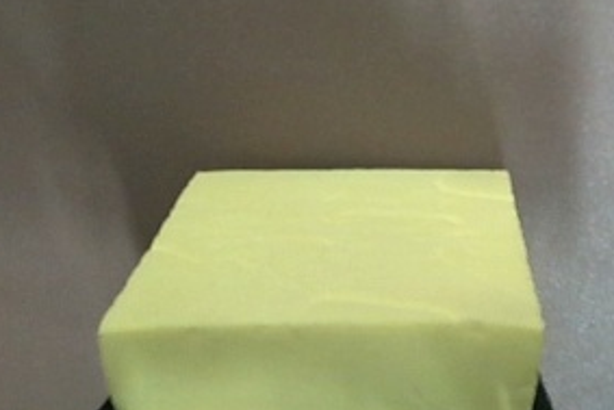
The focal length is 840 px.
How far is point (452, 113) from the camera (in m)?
0.173
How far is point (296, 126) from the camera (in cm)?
17.5
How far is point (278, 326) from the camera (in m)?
0.114
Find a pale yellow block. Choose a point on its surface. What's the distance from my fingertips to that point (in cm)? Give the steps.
Where the fingertips would meet: at (340, 409), depth ≈ 16.4 cm
Pale yellow block: at (322, 337), depth ≈ 11.4 cm
Forward = object depth − fingertip depth = 11.4 − 16.4 = -5.0 cm
Right of the fingertips ≈ 0.1 cm
Down from the fingertips ≈ -2.9 cm
Distance = √(forward² + right² + down²) = √((-5.0)² + 0.1² + (-2.9)²) = 5.8 cm
